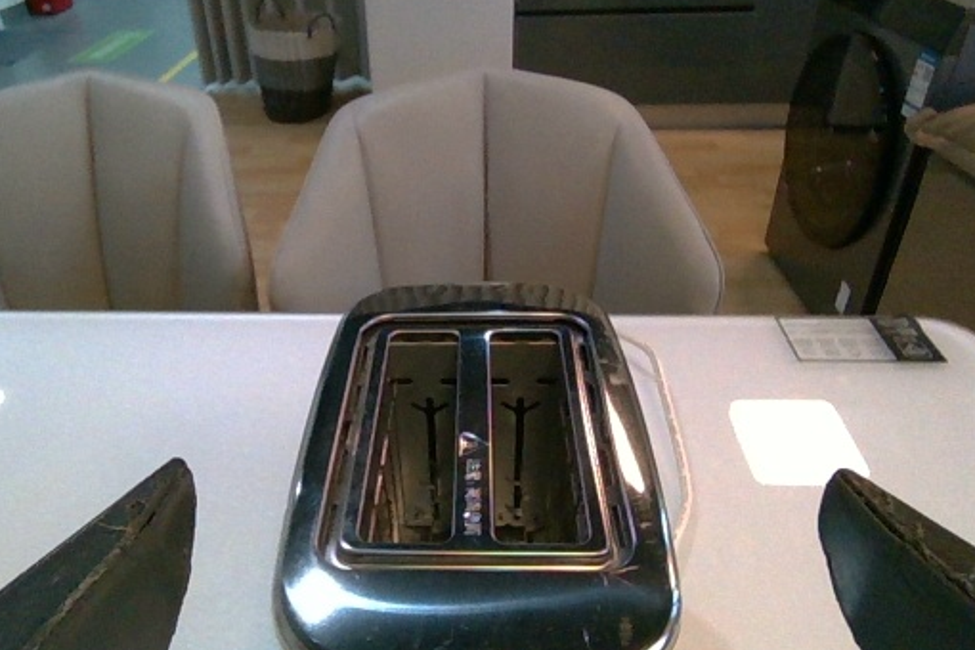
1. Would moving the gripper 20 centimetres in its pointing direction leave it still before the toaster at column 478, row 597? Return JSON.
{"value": false}
